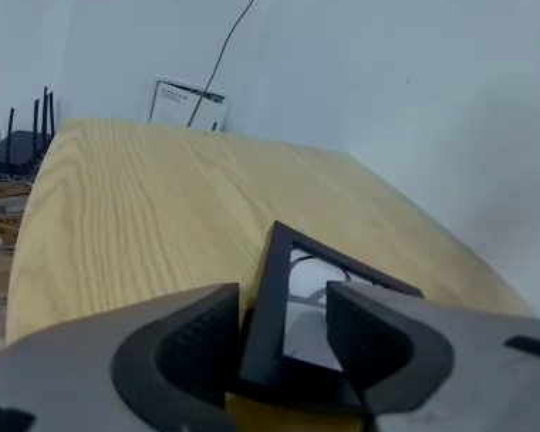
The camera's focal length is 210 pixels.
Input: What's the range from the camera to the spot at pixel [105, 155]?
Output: 17 cm
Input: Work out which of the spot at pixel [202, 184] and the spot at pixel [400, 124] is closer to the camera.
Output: the spot at pixel [202, 184]
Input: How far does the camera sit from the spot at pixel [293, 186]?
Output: 27 cm
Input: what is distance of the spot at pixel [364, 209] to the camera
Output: 30 cm
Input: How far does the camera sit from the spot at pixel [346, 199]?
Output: 31 cm
